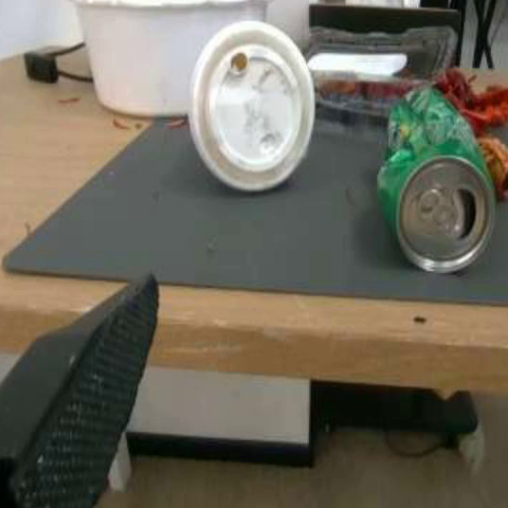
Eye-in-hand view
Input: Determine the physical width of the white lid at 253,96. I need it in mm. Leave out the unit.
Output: 87
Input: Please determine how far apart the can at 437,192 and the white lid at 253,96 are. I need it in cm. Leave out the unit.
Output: 14.2
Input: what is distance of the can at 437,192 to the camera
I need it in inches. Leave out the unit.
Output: 9.8
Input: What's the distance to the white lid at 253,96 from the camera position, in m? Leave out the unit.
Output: 0.323
